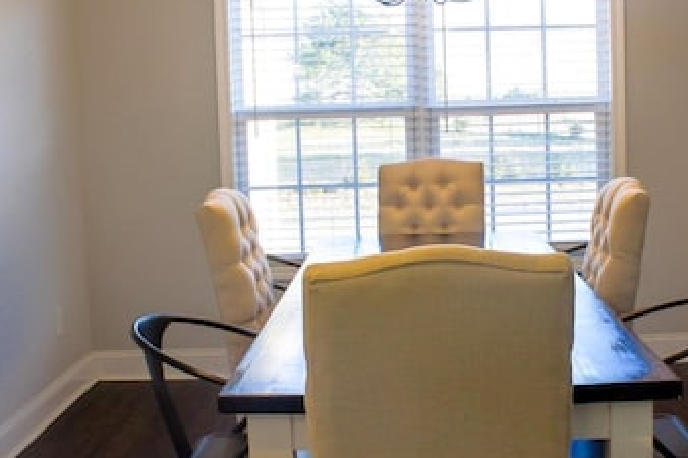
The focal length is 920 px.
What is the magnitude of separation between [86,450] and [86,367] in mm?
893

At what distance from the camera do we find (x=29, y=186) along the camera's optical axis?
12.7ft

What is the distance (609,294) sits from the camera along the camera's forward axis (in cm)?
284

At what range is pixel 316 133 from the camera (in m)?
4.37

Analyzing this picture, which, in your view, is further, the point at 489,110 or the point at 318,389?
the point at 489,110

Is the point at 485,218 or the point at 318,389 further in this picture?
the point at 485,218

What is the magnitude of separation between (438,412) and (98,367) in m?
3.24

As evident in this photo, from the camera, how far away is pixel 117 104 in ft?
14.4

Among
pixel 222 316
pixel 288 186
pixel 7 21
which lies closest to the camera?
pixel 222 316

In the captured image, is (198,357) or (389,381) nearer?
(389,381)

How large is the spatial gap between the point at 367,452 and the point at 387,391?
0.12 meters

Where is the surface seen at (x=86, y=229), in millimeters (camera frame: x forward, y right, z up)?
(4470, -1207, 3)

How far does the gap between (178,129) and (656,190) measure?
2.27m

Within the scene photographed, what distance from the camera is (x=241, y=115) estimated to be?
14.4 feet

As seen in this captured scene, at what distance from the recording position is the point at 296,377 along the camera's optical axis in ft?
6.43

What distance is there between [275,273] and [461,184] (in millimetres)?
1087

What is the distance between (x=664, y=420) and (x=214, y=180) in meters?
2.59

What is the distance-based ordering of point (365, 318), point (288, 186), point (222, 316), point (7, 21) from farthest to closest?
point (288, 186)
point (7, 21)
point (222, 316)
point (365, 318)

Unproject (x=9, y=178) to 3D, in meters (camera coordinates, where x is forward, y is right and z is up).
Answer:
(3.68, -1.29, 0.20)

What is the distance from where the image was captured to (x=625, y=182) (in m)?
2.99

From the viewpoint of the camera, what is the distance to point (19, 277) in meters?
3.75

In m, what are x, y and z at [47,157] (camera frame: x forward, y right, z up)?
(4.07, -1.26, 0.31)

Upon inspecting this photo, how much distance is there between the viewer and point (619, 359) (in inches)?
77.9
